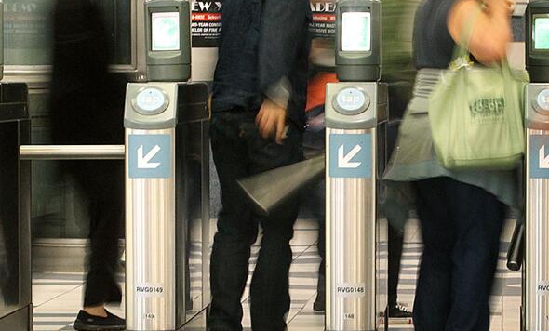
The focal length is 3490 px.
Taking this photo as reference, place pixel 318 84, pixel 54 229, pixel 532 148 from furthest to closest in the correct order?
pixel 54 229
pixel 318 84
pixel 532 148

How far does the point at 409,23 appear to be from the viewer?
43.0 feet

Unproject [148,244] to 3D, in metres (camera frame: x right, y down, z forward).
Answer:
(-0.43, 0.27, 12.05)

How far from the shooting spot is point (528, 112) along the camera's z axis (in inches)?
463

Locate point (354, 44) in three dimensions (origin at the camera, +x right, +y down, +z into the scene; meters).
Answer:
(0.28, -0.42, 11.98)

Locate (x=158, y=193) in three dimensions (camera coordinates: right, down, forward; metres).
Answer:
(-0.40, 0.10, 11.95)

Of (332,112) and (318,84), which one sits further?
(318,84)

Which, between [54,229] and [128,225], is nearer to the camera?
[128,225]

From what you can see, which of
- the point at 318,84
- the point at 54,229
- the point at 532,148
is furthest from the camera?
the point at 54,229

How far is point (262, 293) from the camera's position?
12.7m

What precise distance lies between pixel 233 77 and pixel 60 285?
18.2 ft

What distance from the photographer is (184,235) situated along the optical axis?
1240cm

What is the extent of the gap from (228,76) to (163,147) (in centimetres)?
65

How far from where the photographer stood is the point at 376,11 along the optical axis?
1204 centimetres

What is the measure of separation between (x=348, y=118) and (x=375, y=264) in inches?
22.7

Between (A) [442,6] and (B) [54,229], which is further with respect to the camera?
(B) [54,229]

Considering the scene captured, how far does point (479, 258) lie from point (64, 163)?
3540mm

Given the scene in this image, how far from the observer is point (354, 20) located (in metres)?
12.0

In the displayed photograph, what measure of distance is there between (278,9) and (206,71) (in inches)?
512

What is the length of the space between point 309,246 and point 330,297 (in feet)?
32.3

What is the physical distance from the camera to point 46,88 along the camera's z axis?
18.0 meters

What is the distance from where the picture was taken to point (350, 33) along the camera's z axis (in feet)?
39.3

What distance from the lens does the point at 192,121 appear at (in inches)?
493
